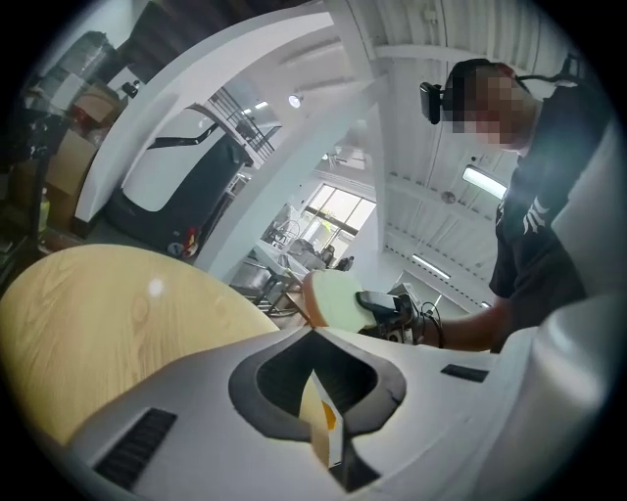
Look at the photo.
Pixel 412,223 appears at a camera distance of 277.7cm.
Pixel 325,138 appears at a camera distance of 83.6cm.
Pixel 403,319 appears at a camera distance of 23.0cm.
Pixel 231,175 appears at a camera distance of 91.2cm.
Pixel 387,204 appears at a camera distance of 268.0cm.
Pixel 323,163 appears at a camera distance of 645.5cm.
